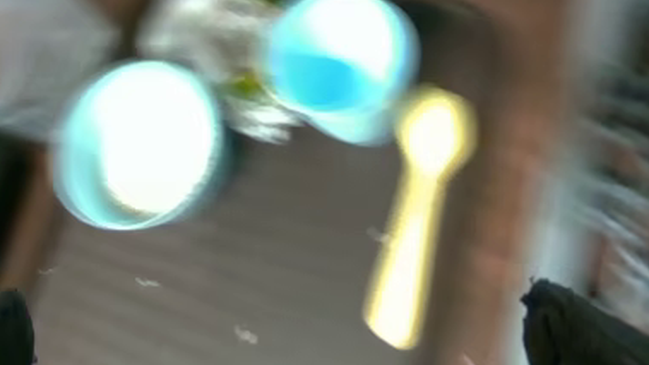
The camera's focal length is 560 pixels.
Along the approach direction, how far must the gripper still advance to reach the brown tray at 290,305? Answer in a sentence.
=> Projected onto the approach axis, the distance from the fingertips to the brown tray at 290,305 comes to 8.0 inches.
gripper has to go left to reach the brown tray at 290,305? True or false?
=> false
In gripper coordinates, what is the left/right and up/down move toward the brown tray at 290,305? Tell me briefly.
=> It's 0.5 inches right and 7.0 inches down.
